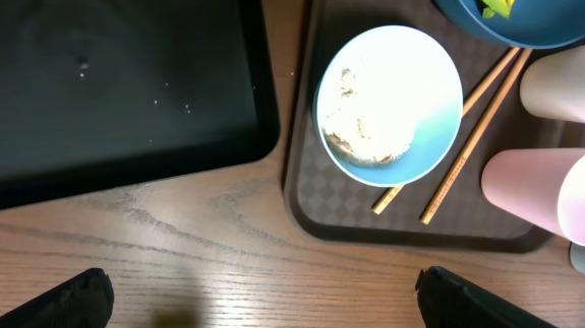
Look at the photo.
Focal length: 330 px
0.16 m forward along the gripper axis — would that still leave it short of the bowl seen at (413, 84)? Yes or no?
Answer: Yes
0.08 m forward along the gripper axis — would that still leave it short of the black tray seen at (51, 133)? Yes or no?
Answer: Yes
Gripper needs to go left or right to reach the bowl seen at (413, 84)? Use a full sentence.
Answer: To reach the bowl seen at (413, 84), the hand has to go right.
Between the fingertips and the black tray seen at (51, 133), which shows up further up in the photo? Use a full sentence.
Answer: In the photo, the black tray seen at (51, 133) appears further up.
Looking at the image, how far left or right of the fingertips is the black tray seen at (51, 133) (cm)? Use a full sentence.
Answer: The side offset from the fingertips to the black tray seen at (51, 133) works out to 16.1 cm to the left.
